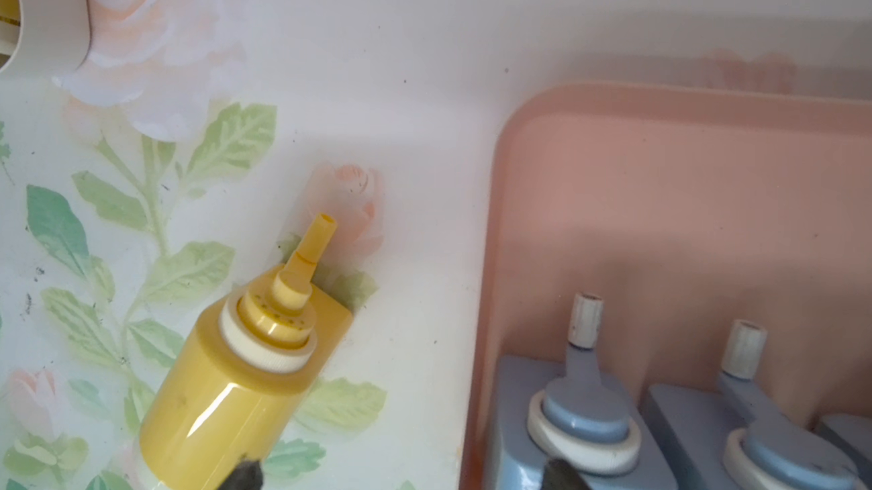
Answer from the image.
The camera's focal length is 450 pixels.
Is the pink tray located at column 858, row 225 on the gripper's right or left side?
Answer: right
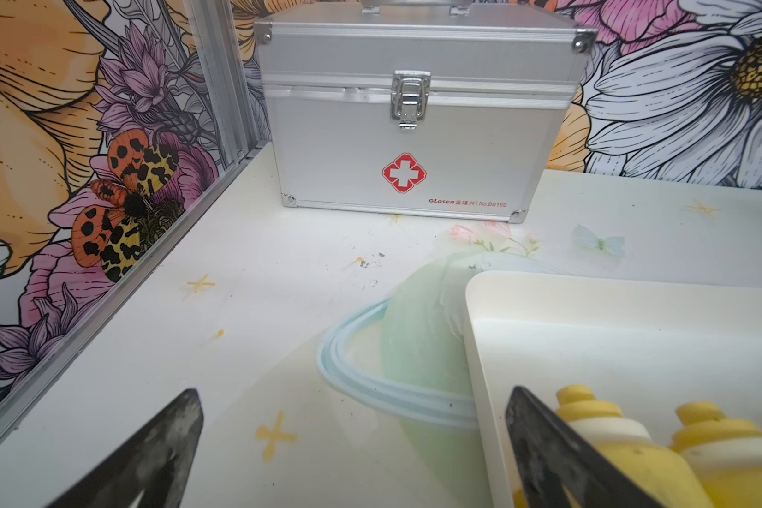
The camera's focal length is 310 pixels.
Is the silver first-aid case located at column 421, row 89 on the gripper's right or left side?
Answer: right
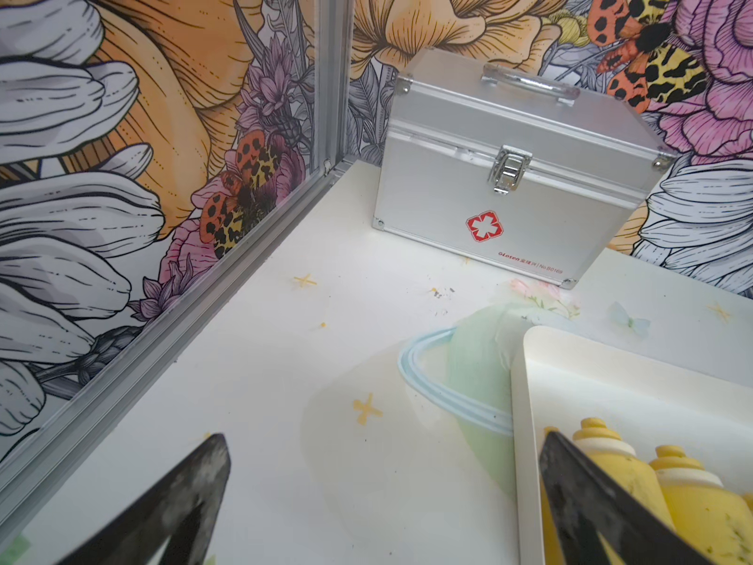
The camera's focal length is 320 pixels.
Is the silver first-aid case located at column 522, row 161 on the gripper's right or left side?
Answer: right
